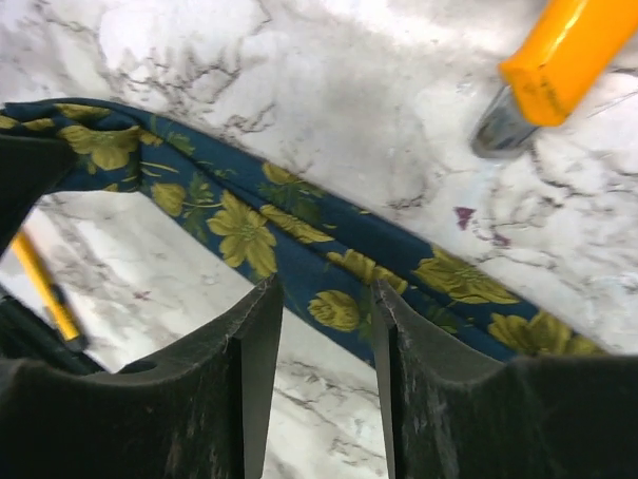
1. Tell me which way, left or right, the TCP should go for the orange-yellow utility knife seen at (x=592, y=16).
Right.
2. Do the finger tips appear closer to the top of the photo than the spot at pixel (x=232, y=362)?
Yes.
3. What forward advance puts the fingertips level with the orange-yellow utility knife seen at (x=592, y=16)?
4.0 centimeters.
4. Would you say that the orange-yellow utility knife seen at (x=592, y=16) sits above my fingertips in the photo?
Yes.
